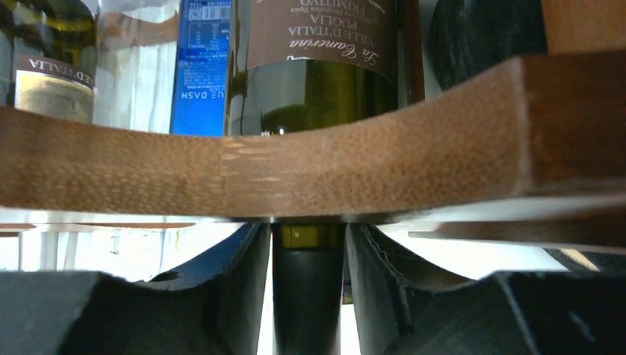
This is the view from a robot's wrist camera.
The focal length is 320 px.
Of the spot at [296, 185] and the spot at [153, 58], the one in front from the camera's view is the spot at [296, 185].
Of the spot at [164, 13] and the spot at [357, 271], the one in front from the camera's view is the spot at [357, 271].
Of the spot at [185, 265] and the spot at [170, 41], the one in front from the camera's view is the spot at [185, 265].
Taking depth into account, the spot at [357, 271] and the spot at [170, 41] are 12 inches apart.
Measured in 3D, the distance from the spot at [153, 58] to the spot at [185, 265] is 12 inches.
